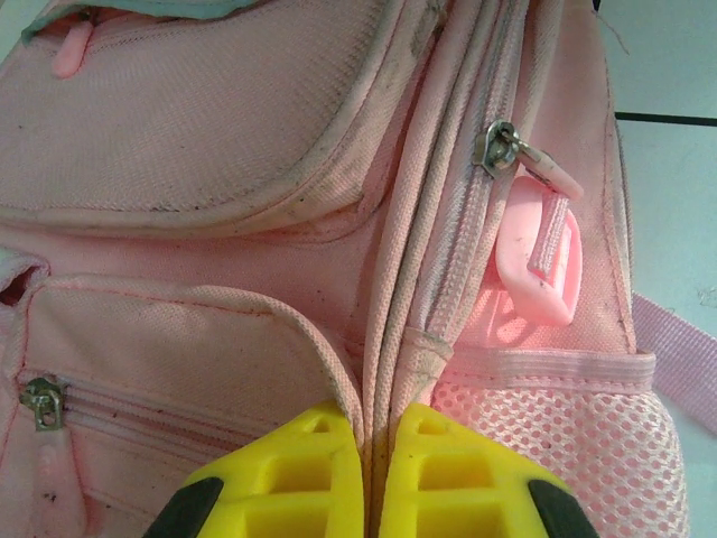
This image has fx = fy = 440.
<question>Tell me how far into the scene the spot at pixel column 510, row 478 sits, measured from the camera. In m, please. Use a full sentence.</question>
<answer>The camera is separated from the spot at pixel column 510, row 478 by 0.065 m.</answer>
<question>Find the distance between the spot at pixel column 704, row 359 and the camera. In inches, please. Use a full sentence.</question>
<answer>The depth of the spot at pixel column 704, row 359 is 6.1 in.</answer>
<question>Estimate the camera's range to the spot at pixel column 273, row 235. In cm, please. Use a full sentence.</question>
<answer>From the lens, the spot at pixel column 273, row 235 is about 10.9 cm away.</answer>
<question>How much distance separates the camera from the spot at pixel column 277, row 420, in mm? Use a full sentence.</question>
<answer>The camera is separated from the spot at pixel column 277, row 420 by 97 mm.</answer>
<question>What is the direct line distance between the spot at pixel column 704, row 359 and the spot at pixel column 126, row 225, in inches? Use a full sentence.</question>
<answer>The estimated distance from the spot at pixel column 126, row 225 to the spot at pixel column 704, row 359 is 7.6 in.</answer>
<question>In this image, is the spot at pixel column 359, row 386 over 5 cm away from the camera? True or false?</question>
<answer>true</answer>
